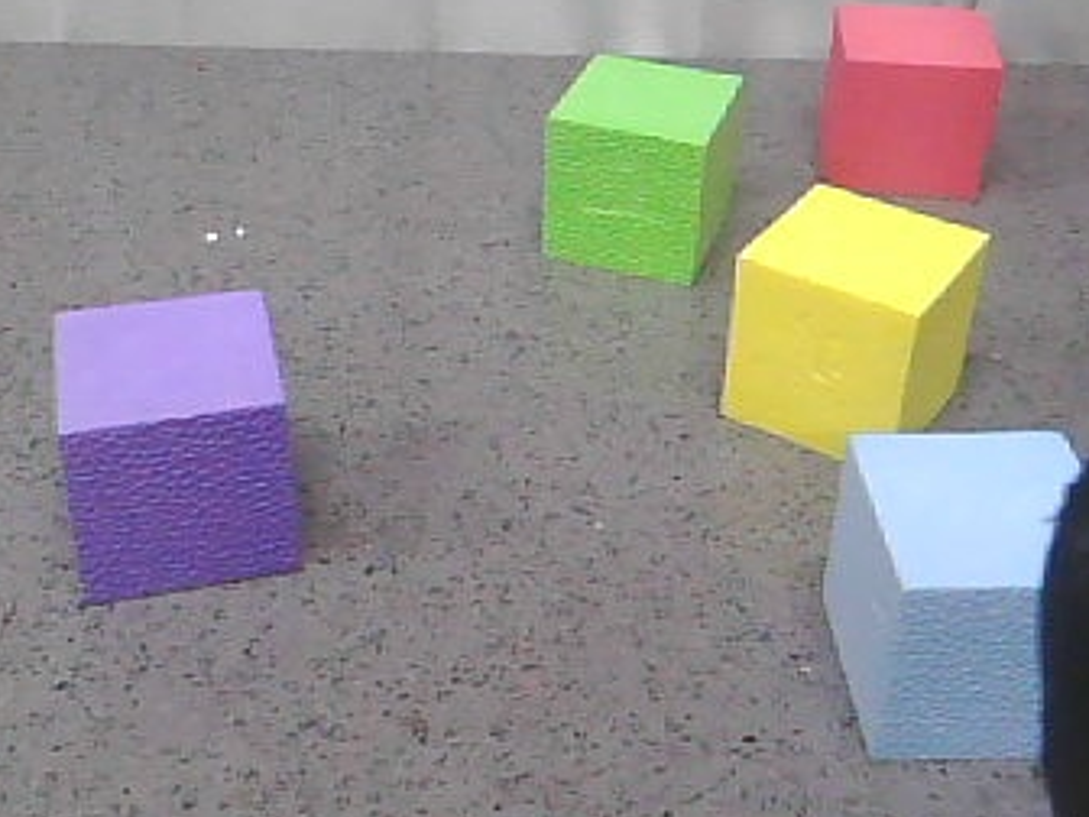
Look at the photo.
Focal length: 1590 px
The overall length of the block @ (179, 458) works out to 81 mm.
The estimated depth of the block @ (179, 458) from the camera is 423 mm.
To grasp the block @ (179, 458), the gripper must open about 58 mm.
